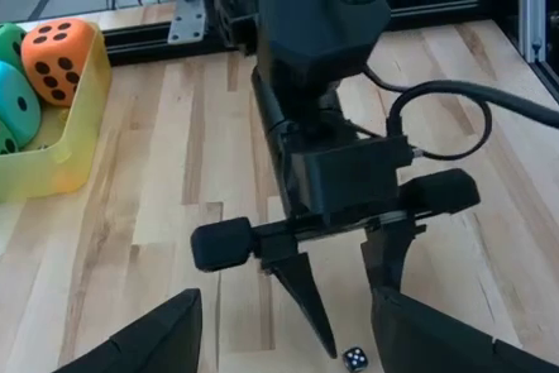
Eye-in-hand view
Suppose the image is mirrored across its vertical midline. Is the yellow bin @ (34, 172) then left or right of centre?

Right

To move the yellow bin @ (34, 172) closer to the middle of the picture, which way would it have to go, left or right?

Right

